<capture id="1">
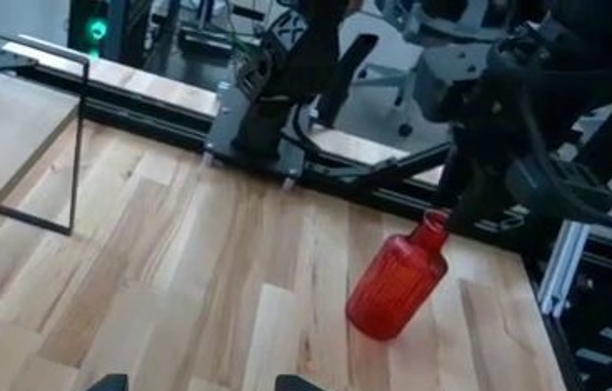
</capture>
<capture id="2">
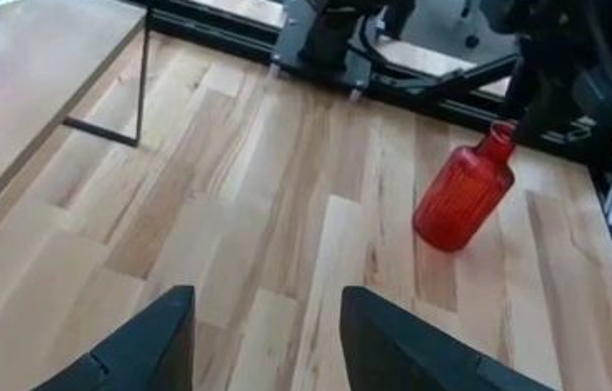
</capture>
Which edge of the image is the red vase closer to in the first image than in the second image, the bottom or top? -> bottom
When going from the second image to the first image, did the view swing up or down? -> up
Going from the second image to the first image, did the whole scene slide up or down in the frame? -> down
